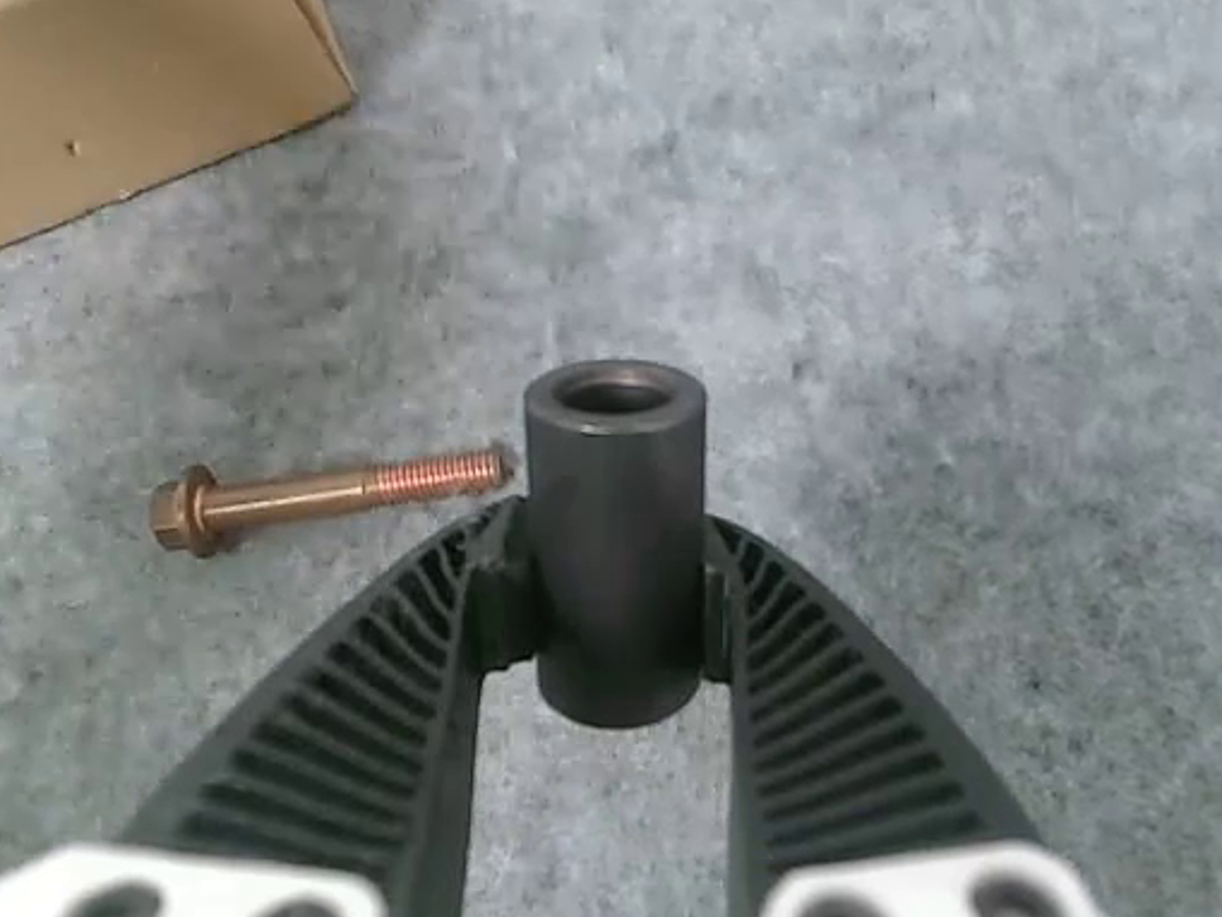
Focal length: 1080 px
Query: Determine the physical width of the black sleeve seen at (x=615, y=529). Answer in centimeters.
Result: 1.9 cm
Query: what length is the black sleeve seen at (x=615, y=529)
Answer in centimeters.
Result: 4.3 cm
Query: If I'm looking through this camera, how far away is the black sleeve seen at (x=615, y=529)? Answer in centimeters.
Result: 11.5 cm
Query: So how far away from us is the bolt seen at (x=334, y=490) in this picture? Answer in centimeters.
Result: 23.8 cm
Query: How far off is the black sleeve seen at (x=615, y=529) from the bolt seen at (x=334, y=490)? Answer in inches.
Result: 5.6 in
